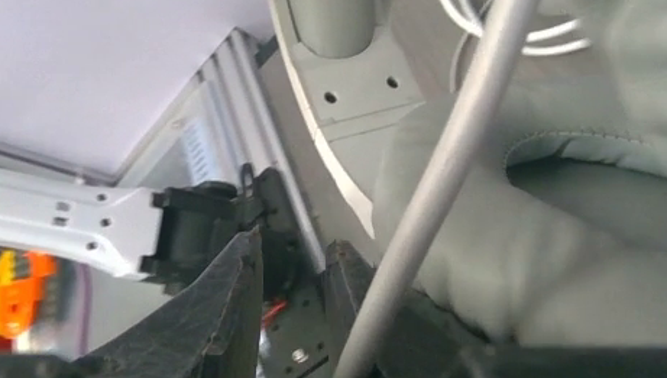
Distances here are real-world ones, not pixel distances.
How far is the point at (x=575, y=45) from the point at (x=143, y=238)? 12.7 inches
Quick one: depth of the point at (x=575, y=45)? 16.6 inches
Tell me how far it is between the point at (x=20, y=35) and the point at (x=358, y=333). 27.0 inches
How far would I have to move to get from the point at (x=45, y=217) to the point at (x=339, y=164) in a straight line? 11.9 inches
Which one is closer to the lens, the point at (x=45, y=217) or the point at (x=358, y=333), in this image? the point at (x=358, y=333)
